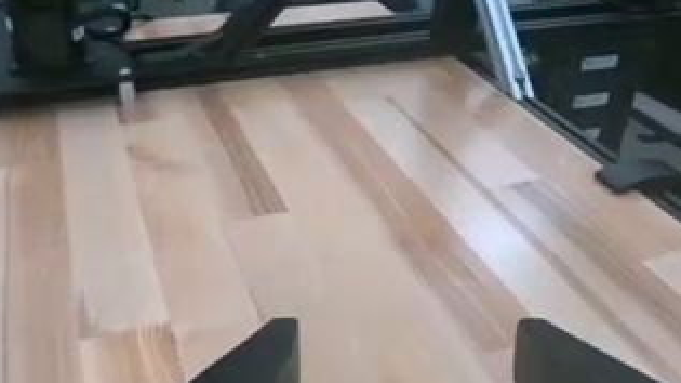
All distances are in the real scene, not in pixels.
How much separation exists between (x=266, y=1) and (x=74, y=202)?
25.0 centimetres

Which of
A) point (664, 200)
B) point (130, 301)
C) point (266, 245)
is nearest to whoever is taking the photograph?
point (130, 301)

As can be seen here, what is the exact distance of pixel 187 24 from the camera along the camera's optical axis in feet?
2.232

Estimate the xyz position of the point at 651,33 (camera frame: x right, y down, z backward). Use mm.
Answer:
(330, -167, -746)

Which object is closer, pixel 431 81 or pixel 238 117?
pixel 238 117

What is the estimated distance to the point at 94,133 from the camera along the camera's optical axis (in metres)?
0.527

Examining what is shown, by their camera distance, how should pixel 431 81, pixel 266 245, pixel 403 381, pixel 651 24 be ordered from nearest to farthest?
1. pixel 403 381
2. pixel 266 245
3. pixel 431 81
4. pixel 651 24

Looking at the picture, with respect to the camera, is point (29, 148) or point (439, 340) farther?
point (29, 148)

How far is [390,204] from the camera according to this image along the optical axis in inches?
17.69

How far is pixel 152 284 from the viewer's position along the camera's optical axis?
37.4 centimetres

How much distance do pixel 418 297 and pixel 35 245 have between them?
22.1 centimetres

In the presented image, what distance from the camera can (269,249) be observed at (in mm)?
404

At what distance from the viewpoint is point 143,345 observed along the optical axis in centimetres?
33.5

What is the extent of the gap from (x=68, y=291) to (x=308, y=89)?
29.8 centimetres

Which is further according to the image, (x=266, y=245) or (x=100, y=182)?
(x=100, y=182)

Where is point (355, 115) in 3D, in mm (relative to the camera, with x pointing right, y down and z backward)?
(12, -59, -560)

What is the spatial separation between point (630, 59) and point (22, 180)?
1.995ft

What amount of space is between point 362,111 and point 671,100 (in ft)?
7.453

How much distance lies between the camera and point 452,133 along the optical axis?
541 millimetres

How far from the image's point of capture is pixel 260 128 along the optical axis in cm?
53.7

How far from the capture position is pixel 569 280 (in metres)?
0.386

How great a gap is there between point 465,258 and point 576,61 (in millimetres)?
406

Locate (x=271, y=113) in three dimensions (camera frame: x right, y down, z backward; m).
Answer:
(-0.055, -0.061, -0.561)
